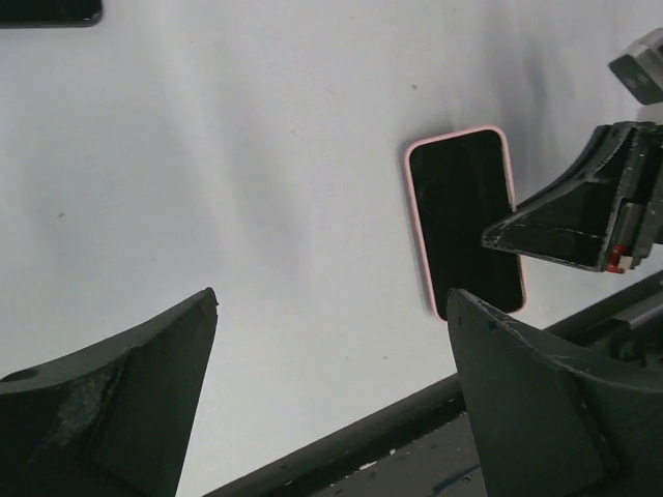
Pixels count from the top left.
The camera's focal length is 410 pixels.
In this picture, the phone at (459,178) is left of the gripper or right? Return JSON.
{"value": "right"}
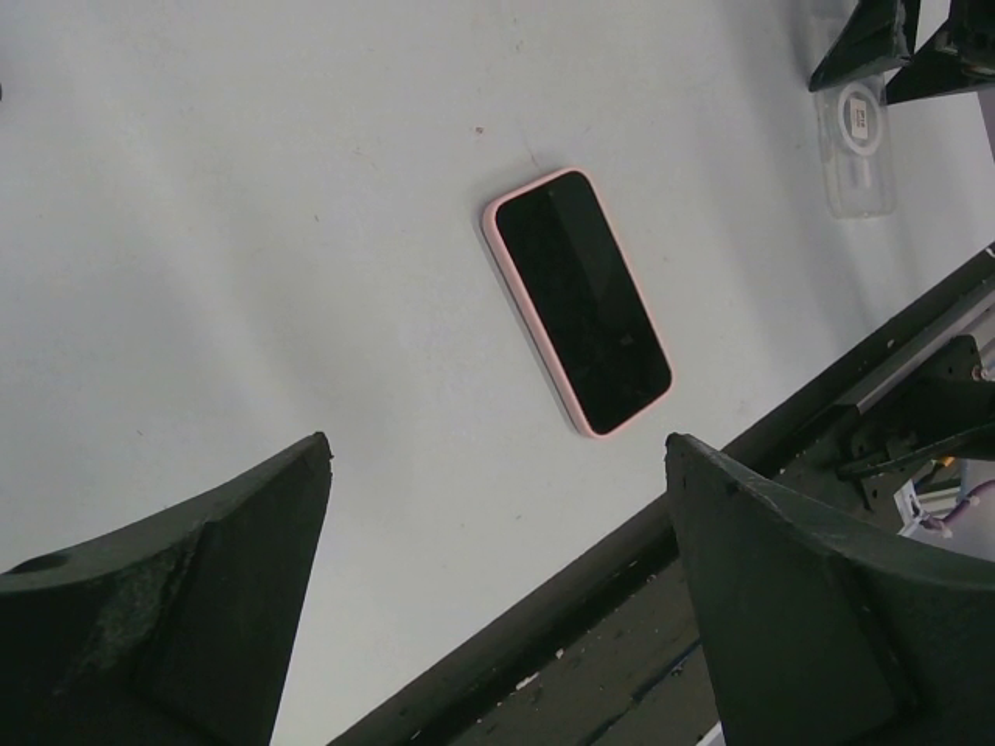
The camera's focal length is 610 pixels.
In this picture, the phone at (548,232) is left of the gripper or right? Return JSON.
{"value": "right"}
